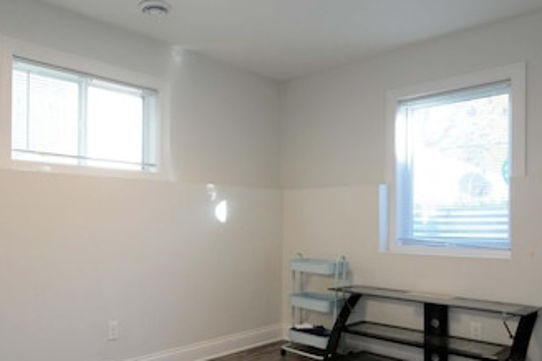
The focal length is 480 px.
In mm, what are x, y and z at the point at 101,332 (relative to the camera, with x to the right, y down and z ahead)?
(-1190, 1067, 3199)

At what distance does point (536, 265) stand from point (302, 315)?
2.07m

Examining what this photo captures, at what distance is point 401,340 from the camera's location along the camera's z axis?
342 cm

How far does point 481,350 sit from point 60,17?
140 inches

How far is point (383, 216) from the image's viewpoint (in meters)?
4.02

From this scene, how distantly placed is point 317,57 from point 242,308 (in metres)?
2.33

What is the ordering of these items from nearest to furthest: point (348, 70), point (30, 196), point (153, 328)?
point (30, 196) < point (153, 328) < point (348, 70)

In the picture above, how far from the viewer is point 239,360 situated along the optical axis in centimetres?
392

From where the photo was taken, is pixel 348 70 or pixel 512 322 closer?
pixel 512 322

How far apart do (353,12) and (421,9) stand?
440 mm

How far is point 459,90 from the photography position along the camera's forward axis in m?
3.72

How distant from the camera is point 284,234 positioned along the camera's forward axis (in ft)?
15.6

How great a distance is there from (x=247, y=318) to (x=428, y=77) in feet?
8.45

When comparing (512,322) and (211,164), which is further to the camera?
(211,164)

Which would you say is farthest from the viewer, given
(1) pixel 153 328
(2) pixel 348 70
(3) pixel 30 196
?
(2) pixel 348 70

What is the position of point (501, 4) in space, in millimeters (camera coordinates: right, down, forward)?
(1473, -1122, 3263)

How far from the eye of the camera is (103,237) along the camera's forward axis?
3265 millimetres

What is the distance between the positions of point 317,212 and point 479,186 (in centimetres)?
143

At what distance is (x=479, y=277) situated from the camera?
345 cm

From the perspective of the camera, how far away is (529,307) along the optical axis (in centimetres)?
316

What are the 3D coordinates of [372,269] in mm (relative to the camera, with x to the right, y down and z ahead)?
(848, 763, 4044)

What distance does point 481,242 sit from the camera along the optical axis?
11.7 ft

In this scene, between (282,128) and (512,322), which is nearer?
(512,322)
